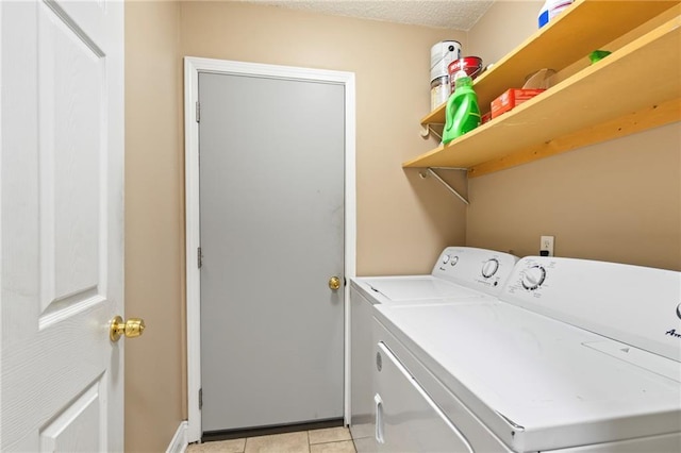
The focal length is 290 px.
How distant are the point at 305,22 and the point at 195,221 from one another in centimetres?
142

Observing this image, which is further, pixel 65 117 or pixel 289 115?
pixel 289 115

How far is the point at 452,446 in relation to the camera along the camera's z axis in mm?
672

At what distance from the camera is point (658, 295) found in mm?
795

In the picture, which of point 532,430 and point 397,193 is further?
point 397,193

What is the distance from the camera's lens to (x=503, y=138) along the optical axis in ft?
4.35

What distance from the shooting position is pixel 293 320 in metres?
1.84

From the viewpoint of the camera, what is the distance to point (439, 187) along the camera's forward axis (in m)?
2.03

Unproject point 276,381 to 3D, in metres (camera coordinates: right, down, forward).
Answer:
(-0.40, 0.96, 1.82)

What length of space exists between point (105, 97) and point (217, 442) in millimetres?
1906

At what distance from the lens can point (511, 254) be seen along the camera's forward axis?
155 centimetres

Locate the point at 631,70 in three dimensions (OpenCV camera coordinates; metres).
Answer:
(0.75, -0.40, 0.76)

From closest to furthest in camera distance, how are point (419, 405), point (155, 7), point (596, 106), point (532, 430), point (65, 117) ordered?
point (532, 430) < point (65, 117) < point (419, 405) < point (596, 106) < point (155, 7)

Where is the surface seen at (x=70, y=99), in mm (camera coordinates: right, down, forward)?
(-591, -278, 645)

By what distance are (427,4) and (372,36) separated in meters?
0.36

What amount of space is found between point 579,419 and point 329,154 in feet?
5.37

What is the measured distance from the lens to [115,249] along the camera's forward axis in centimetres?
83

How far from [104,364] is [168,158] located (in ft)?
3.56

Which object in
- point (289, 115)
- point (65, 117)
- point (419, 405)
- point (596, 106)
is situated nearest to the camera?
point (65, 117)

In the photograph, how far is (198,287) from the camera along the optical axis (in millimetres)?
1748

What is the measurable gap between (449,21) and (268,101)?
1.32 m

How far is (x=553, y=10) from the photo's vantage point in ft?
3.37

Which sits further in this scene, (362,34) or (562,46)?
(362,34)
